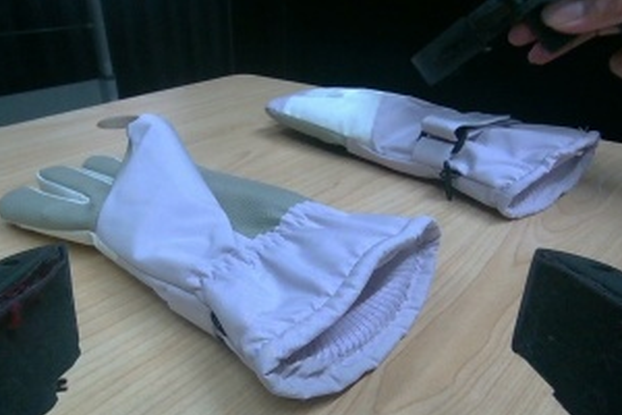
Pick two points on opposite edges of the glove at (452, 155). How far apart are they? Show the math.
True size ≈ 23.3 cm
Endpoints: (278, 121), (577, 180)
Size in the image = √((577 − 278)² + (180 − 121)²) = 305 px
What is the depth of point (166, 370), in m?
0.18
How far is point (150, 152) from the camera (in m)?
0.24
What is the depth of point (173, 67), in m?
1.75
